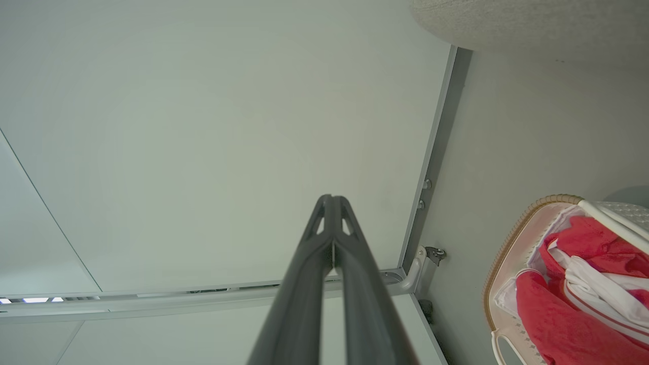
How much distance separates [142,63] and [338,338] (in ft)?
2.940

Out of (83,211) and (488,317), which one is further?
(83,211)

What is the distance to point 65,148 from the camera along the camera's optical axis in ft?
2.001

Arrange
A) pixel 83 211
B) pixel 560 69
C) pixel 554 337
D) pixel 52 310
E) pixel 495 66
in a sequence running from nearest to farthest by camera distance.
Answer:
pixel 554 337 → pixel 560 69 → pixel 495 66 → pixel 83 211 → pixel 52 310

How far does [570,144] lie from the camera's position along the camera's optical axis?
422 mm

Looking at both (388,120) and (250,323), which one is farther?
(250,323)

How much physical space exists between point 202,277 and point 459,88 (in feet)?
3.475

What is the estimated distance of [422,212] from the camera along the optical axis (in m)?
0.950

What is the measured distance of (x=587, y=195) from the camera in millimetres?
398

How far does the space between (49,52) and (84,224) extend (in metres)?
0.484

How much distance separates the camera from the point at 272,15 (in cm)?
55.2

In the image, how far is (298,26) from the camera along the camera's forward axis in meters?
0.568

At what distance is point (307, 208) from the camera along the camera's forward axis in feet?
2.669

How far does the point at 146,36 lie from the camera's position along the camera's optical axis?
0.528 m

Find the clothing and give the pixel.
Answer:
(573,304)

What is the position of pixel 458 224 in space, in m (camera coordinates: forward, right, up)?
(0.745, 0.404, -0.129)

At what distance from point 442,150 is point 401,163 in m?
0.154

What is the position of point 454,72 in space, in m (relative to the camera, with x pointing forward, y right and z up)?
(0.691, 0.366, 0.306)
